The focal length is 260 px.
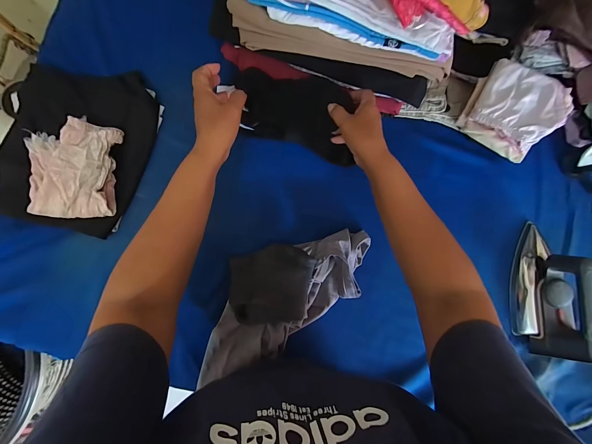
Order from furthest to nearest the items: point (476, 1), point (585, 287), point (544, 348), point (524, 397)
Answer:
point (544, 348) > point (585, 287) > point (476, 1) > point (524, 397)

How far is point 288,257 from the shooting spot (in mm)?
421

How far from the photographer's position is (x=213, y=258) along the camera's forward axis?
0.456 m

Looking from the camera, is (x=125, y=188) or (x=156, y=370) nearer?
(x=156, y=370)

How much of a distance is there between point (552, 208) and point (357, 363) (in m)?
0.472

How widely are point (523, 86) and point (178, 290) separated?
1.992ft

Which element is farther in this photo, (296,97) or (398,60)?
(296,97)

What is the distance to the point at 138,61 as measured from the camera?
1.706 feet

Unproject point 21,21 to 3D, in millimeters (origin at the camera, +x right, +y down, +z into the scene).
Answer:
(-939, -684, 871)

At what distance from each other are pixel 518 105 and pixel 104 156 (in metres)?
0.702

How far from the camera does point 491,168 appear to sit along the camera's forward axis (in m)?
0.476

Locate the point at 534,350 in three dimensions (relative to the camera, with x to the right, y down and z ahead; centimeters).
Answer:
(43.0, 23.3, 46.0)

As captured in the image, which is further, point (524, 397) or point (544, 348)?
point (544, 348)

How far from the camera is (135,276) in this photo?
0.283m

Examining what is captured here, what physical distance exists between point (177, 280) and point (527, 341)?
610 mm

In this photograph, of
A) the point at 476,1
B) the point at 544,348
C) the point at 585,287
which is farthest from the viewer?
the point at 544,348

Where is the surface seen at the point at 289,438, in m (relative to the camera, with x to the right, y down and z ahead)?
(-0.005, 0.172, 0.203)

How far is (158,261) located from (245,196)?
206mm

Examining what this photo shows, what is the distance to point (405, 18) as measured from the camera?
1.053 feet

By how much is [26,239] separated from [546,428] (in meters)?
0.703

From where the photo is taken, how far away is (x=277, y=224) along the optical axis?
46.7 cm

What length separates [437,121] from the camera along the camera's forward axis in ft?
1.586

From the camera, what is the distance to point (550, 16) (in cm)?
38.7
